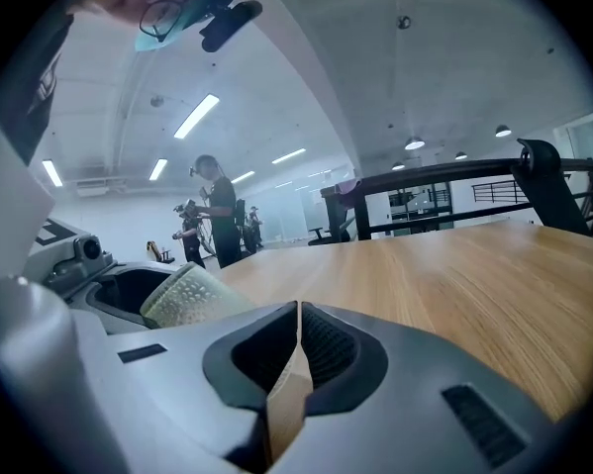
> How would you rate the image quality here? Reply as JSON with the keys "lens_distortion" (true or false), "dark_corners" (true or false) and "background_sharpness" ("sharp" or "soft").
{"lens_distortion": true, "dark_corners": true, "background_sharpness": "soft"}
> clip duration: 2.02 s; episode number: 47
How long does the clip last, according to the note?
The clip lasts 2.02 s.
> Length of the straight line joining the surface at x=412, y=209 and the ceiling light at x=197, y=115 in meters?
6.98
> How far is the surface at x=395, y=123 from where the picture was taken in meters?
2.81
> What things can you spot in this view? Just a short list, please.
Gripper jaws, wooden tabletop, people, ceiling lights, black metal frame
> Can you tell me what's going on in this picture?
A wide-angle camera looks over a grey gripper beside a wood-grain tabletop in a bright, white-walled room, with people standing in the background.
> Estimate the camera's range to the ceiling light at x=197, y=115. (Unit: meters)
1.67
